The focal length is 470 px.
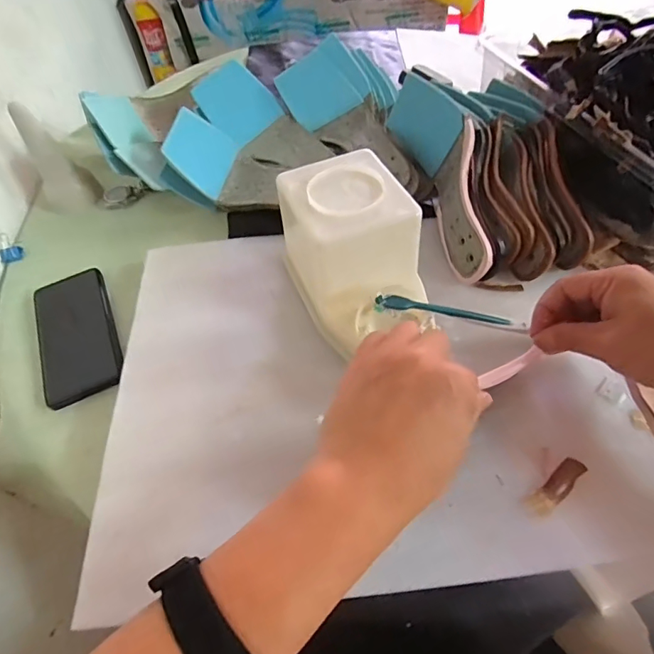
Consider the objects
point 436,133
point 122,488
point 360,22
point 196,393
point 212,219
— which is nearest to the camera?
point 122,488

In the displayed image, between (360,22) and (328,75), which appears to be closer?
(328,75)

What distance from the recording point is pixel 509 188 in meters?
0.476

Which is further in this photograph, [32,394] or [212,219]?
[212,219]

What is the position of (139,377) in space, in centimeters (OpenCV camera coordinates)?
(-17.3, 4.6, 43.0)

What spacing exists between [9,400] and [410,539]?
40.4cm

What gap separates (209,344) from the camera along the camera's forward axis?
0.451 metres

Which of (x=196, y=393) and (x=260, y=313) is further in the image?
(x=260, y=313)

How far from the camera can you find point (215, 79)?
57.3cm

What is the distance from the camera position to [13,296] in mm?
538

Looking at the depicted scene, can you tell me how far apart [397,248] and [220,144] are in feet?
1.002

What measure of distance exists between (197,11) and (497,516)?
1101mm

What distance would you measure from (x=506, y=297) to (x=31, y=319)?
505mm

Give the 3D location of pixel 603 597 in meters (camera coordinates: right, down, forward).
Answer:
(0.183, 0.179, 0.308)

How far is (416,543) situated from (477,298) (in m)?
0.245

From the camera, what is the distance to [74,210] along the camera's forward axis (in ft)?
2.027

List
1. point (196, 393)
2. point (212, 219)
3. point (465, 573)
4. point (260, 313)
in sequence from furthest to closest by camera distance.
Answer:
point (212, 219), point (260, 313), point (196, 393), point (465, 573)

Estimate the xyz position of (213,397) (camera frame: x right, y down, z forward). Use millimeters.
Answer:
(-101, 63, 413)

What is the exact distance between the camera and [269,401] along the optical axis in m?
0.404

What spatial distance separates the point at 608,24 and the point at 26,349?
2.329ft

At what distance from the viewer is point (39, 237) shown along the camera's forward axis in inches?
23.52

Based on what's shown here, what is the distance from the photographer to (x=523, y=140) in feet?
1.646

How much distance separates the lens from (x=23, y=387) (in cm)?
46.3
